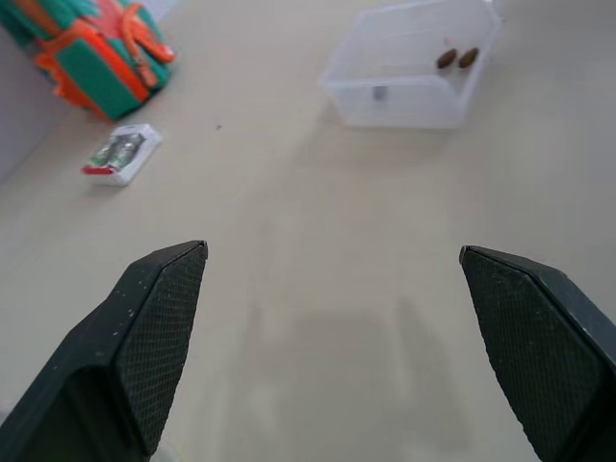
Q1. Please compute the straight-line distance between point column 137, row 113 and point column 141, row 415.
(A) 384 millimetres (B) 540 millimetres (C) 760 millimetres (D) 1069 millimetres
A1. B

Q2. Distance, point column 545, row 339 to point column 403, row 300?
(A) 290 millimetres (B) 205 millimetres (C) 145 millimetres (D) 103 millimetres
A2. C

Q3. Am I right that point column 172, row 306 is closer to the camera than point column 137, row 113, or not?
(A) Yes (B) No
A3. A

